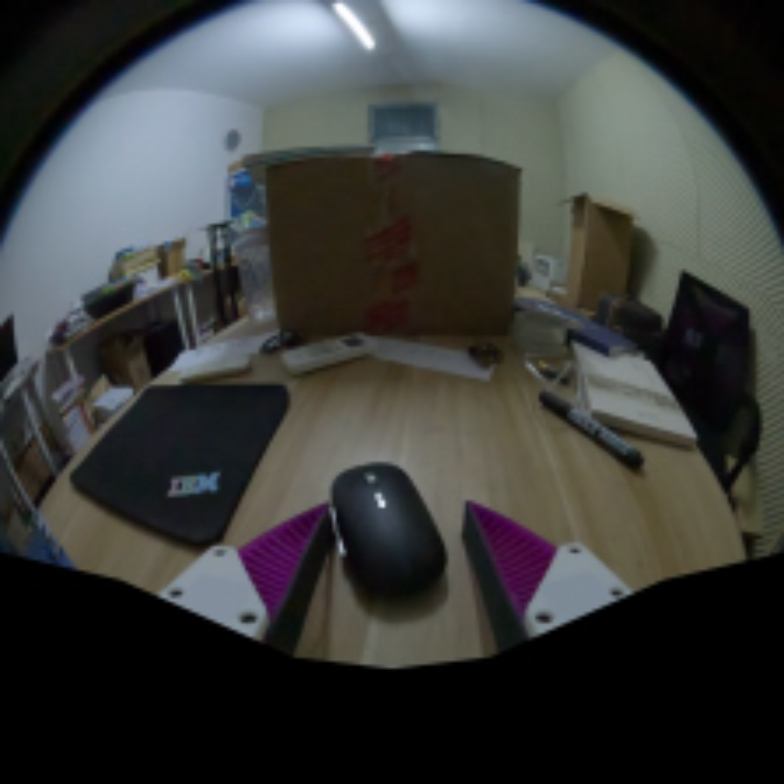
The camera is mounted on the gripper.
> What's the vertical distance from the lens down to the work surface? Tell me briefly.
It's 17.6 centimetres up.
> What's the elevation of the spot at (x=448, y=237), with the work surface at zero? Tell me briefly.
It's 16.7 centimetres up.
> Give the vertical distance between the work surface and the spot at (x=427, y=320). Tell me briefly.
Its height is 2.9 centimetres.
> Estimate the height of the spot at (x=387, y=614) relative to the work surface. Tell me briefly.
Its height is 0.0 centimetres.
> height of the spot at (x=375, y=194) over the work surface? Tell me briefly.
Its height is 23.5 centimetres.
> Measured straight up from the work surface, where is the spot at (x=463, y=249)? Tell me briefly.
Its height is 14.8 centimetres.
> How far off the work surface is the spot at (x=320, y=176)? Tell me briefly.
Its height is 27.5 centimetres.
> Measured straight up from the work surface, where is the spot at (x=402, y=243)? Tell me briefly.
It's 15.5 centimetres up.
